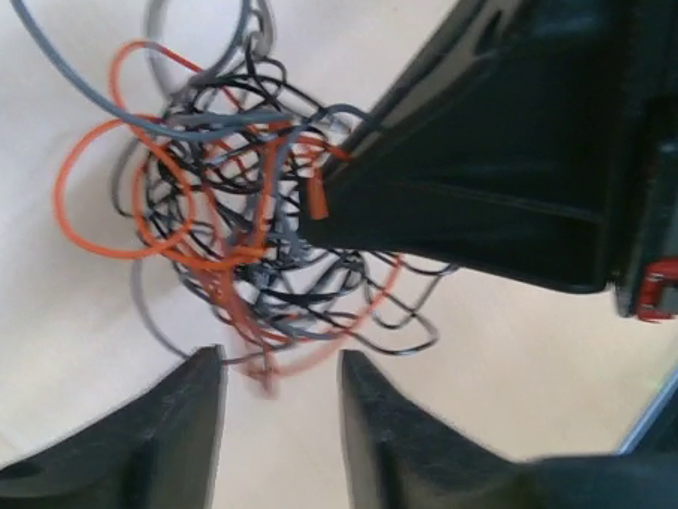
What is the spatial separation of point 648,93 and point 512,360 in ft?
0.919

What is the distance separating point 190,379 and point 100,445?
0.109ft

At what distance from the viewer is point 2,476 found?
0.065 m

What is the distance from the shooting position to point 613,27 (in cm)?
9.6

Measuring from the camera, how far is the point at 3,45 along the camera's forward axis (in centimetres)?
21.0

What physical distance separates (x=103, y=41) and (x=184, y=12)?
3.6 cm

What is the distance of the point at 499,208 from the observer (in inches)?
5.33

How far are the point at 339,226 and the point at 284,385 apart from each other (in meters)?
0.145

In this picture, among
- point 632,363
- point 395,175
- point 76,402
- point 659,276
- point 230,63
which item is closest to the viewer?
point 659,276

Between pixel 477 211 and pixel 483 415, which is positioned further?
pixel 483 415

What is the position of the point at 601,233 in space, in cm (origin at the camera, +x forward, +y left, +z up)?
(12.3, -5.4, 0.4)

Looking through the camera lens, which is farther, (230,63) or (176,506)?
(230,63)

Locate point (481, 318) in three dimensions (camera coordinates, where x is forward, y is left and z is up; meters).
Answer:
(0.340, -0.082, -0.037)

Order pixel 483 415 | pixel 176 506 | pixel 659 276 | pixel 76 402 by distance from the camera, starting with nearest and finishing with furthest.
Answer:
pixel 176 506
pixel 659 276
pixel 76 402
pixel 483 415

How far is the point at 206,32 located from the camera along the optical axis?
0.249m

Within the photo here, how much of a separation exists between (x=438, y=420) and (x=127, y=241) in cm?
17.7

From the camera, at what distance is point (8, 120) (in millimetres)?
212

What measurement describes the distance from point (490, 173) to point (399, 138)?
2.1cm

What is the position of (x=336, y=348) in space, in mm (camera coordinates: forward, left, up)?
(291, 1, -47)

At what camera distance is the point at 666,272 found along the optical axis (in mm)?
115

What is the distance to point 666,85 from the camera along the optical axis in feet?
0.313

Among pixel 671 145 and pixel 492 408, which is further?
pixel 492 408

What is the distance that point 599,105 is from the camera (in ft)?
0.358
